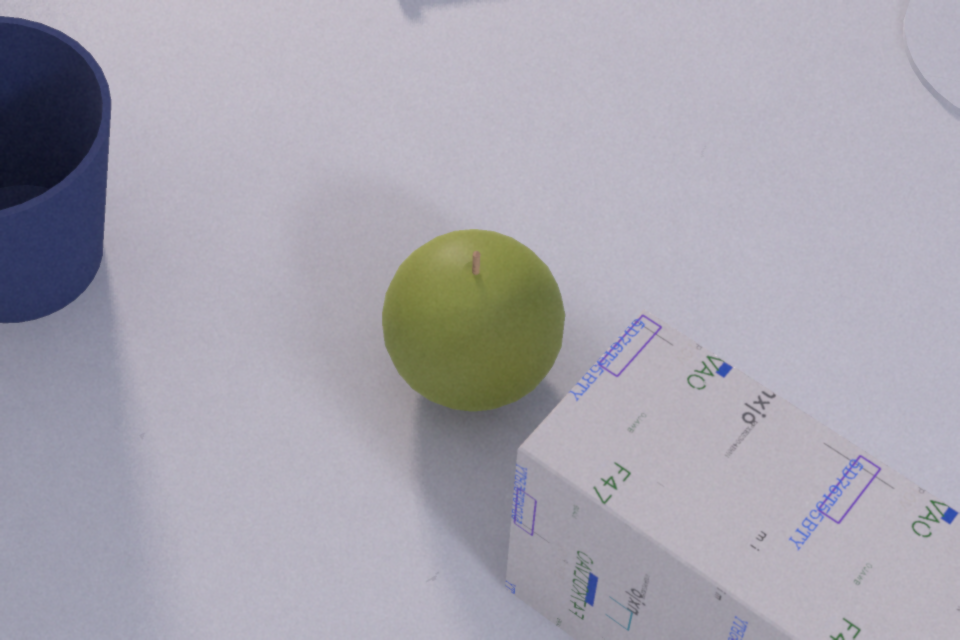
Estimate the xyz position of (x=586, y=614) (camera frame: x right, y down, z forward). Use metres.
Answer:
(0.034, 0.094, 0.603)

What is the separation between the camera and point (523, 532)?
0.592m

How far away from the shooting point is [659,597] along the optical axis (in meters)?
0.560

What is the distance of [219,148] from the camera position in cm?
73.4

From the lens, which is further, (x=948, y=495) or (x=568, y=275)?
(x=568, y=275)

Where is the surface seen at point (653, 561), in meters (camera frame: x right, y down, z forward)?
(0.050, 0.070, 0.546)

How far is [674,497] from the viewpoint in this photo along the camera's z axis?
0.546 m

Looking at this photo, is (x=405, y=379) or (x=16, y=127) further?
(x=16, y=127)

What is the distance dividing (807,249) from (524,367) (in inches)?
5.55

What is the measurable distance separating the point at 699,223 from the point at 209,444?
0.204 metres

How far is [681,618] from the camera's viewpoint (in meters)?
0.560

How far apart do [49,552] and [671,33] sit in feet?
1.073

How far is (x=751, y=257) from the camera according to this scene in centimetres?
71.2

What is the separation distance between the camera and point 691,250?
0.713 meters

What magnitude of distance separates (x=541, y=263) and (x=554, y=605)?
11.7 centimetres

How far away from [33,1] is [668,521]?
381 millimetres

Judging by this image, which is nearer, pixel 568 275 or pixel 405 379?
pixel 405 379

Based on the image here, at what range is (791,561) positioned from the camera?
0.535 m

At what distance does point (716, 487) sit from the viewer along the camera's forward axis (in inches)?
21.57

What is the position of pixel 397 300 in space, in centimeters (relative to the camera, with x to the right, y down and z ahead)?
(-2.8, -0.7, 64.0)

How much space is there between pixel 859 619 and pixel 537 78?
0.305m
